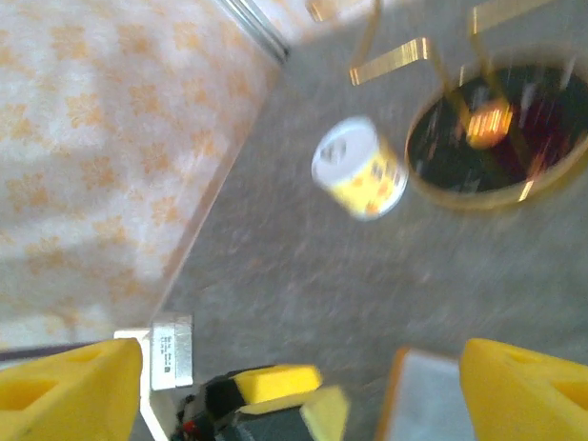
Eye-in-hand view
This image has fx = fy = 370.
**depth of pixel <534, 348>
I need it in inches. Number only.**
9.2

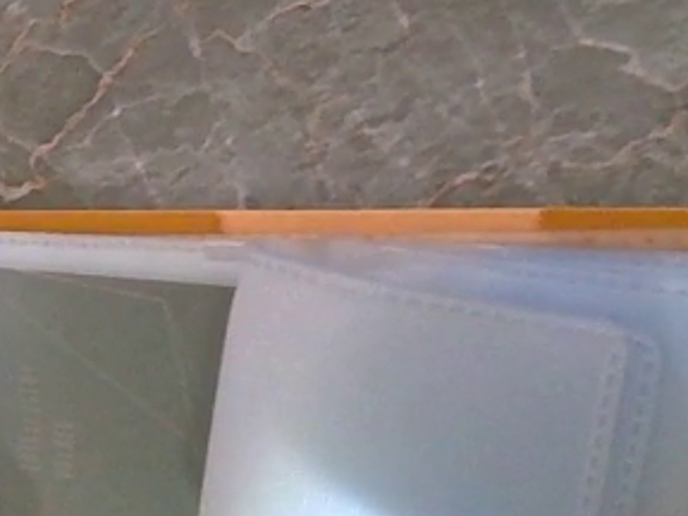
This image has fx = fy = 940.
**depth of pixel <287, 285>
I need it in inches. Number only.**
4.1

